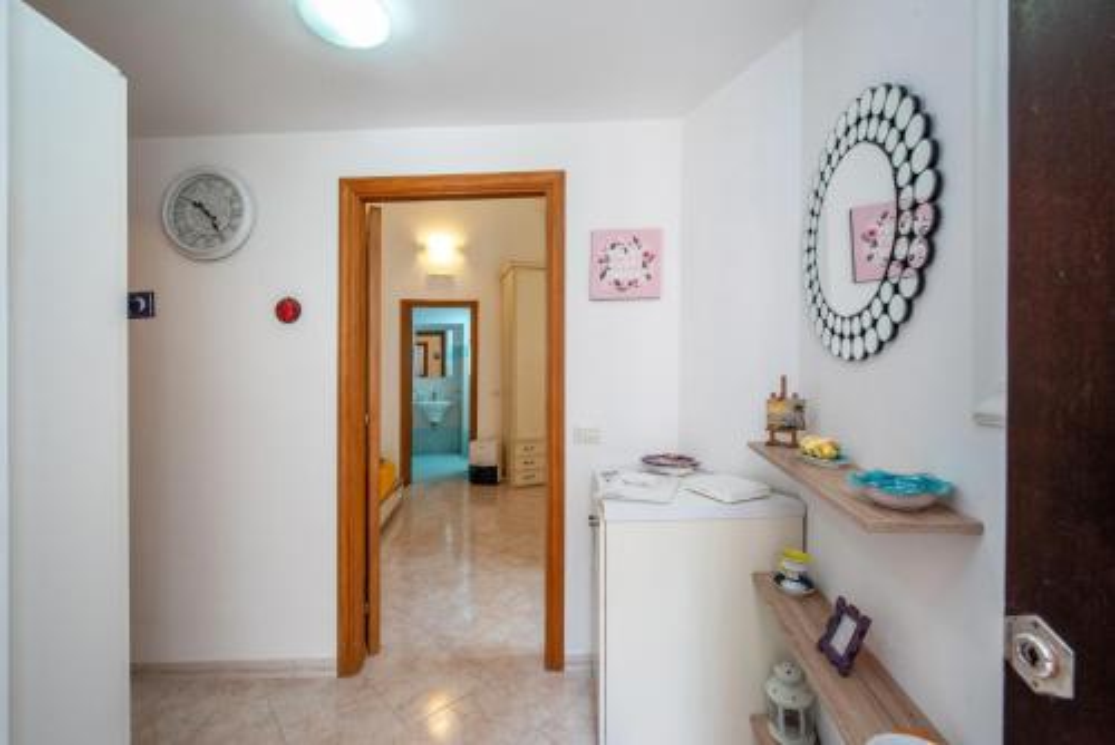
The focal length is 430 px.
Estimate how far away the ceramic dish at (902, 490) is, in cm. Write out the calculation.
Endpoints: (848, 483), (955, 492)
Actual span ≈ 18.7 cm
Span in pixels = √((955 - 848)² + (492 - 483)²) = 107 px
Distance = focal length · actual span / span in pixels = 430 · 18.7 / 107 = 75.1 cm
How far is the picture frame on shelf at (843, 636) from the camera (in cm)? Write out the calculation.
Endpoints: (856, 606), (830, 664)
Actual span ≈ 14.2 cm
Span in pixels = √((856 - 830)² + (664 - 606)²) = 64 px
Distance = focal length · actual span / span in pixels = 430 · 14.2 / 64 = 95.4 cm
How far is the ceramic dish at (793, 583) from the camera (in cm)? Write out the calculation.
Endpoints: (773, 582), (816, 589)
Actual span ≈ 11.8 cm
Span in pixels = √((816 - 773)² + (589 - 582)²) = 44 px
Distance = focal length · actual span / span in pixels = 430 · 11.8 / 44 = 115.3 cm
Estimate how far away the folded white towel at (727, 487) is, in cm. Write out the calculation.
Endpoints: (685, 478), (768, 496)
Actual span ≈ 27.2 cm
Span in pixels = √((768 - 685)² + (496 - 478)²) = 85 px
Distance = focal length · actual span / span in pixels = 430 · 27.2 / 85 = 137.6 cm
